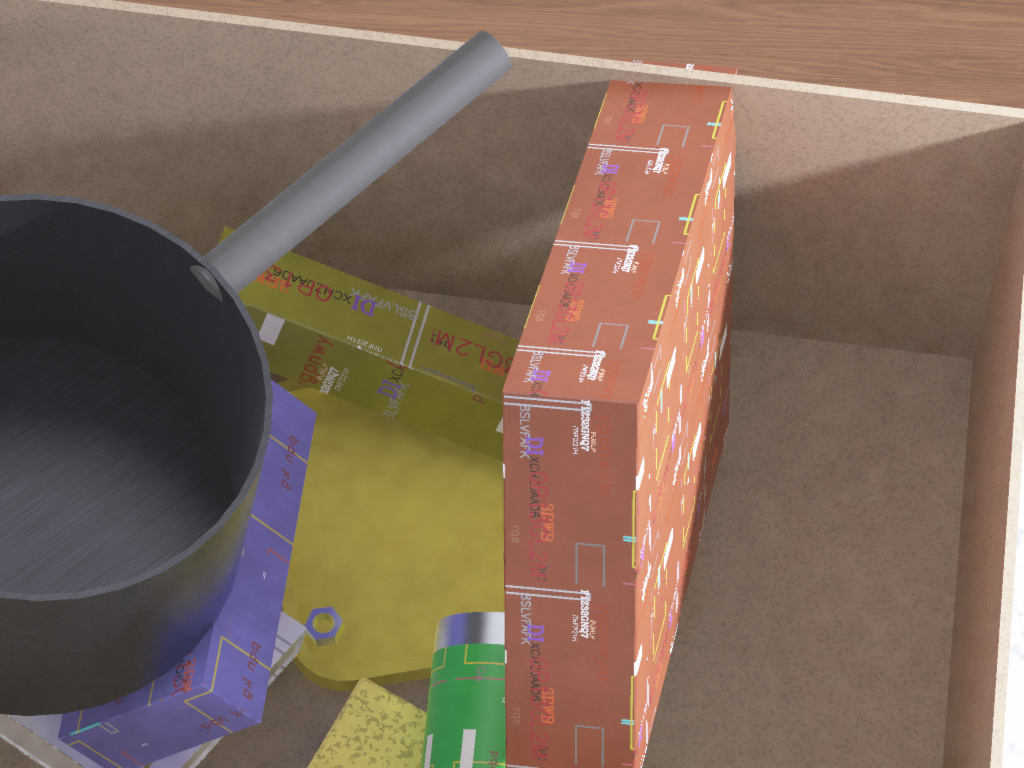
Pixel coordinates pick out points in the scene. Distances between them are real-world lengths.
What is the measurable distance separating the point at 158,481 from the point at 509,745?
216mm

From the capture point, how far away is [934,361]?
210.7 centimetres

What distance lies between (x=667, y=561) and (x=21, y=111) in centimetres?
41.6

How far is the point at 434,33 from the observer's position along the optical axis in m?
2.95

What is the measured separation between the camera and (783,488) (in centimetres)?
206.7

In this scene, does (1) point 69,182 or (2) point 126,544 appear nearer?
(2) point 126,544

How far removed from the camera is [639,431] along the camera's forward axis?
5.552ft

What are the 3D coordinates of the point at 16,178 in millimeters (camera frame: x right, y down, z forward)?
(-247, -102, 2071)

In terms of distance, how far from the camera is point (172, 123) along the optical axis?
6.598 ft

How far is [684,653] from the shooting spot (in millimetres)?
2018

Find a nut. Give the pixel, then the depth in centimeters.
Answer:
[322,616], 198.4 centimeters

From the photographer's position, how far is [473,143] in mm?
1995

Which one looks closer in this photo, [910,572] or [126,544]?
[126,544]

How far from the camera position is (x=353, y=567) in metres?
2.03

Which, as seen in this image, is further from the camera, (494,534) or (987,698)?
(494,534)

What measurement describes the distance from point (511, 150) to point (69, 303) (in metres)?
0.24

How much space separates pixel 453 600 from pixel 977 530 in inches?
10.20

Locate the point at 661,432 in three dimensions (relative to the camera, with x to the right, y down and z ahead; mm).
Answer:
(64, 21, 1768)
